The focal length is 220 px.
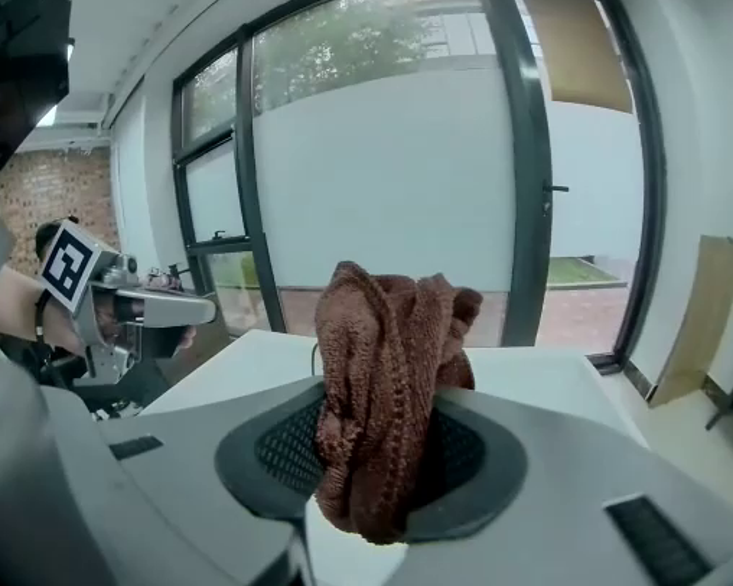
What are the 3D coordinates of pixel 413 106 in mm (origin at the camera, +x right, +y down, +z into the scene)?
(223, -912, 833)

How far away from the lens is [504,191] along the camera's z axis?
877mm

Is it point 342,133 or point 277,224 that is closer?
point 342,133

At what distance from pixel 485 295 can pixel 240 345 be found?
130.0cm

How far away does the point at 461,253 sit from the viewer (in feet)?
3.488

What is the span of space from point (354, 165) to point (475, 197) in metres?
0.647

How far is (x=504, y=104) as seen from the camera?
703mm

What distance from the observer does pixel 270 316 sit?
159.6 centimetres

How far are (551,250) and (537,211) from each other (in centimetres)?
22.7

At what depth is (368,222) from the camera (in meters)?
1.140

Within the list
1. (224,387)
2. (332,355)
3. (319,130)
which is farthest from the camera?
(319,130)

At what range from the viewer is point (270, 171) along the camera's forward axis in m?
1.190

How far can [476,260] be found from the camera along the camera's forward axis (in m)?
1.054

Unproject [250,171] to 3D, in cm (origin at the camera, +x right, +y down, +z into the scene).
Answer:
(-76.3, -77.1, 119.6)

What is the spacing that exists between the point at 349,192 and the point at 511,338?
4.080 ft

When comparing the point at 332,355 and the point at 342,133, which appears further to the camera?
the point at 342,133

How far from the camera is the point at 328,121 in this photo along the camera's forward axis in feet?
3.206

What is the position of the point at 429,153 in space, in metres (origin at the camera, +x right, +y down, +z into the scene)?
(0.303, -0.676, 0.911)

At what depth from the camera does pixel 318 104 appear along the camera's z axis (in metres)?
0.951

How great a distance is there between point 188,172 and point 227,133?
642 millimetres

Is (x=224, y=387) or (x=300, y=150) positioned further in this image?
(x=300, y=150)

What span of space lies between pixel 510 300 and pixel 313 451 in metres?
1.268

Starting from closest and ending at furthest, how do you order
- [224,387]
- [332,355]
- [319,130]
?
1. [332,355]
2. [224,387]
3. [319,130]
